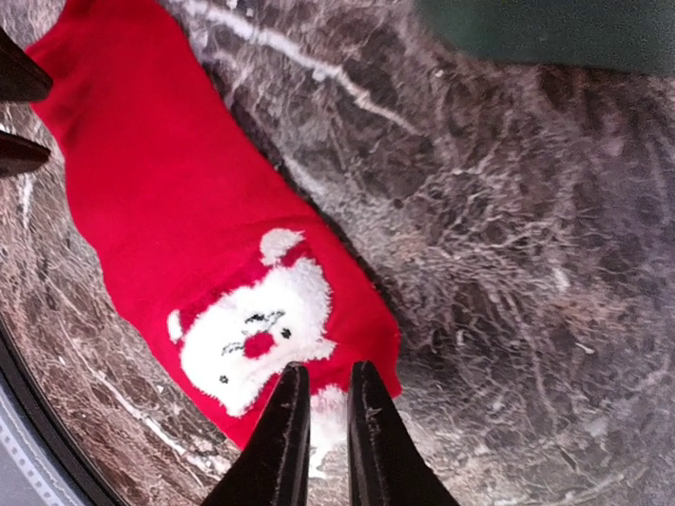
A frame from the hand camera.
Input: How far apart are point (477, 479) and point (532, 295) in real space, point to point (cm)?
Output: 8.0cm
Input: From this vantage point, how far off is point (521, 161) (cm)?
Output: 10.3cm
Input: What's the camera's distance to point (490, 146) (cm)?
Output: 10.4cm
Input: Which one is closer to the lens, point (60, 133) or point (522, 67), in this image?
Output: point (522, 67)
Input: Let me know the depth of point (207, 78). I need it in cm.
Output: 11.4cm
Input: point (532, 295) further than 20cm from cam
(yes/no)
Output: no
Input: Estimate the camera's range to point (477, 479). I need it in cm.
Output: 12.0cm
